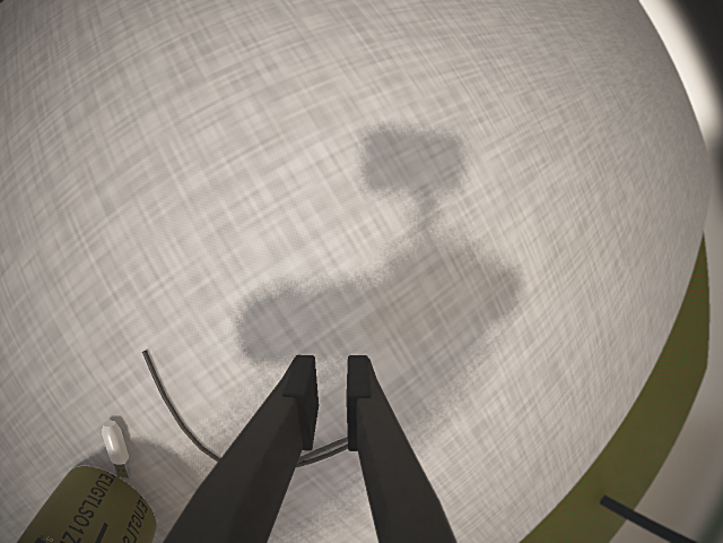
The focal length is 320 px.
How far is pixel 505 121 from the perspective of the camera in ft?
0.71

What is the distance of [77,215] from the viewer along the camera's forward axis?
131 mm

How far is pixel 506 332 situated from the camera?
0.22 metres

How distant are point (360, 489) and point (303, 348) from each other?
0.11 meters

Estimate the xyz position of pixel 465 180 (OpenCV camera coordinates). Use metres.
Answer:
(0.072, -0.062, 0.205)

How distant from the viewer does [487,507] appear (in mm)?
225

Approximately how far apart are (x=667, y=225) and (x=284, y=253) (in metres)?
0.55

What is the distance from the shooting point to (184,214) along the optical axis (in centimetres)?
15.2

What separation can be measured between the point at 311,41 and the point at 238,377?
21.3 cm

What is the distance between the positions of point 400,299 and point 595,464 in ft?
8.04

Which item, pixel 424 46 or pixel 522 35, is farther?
pixel 522 35

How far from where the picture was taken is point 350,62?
17.8 centimetres

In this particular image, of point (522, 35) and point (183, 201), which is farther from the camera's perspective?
point (522, 35)

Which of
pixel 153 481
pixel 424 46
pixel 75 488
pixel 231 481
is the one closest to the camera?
pixel 231 481

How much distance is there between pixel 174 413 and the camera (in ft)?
0.48

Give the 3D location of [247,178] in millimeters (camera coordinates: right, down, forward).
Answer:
(-62, -51, 162)

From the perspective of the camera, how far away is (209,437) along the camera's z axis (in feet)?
0.51
